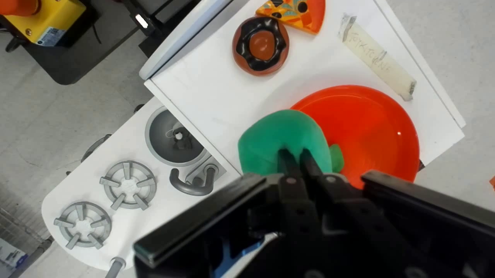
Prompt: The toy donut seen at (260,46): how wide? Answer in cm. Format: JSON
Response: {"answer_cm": 5.8}

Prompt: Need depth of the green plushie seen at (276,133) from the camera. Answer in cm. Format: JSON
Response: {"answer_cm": 17.4}

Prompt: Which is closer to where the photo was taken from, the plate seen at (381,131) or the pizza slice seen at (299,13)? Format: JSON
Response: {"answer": "pizza slice"}

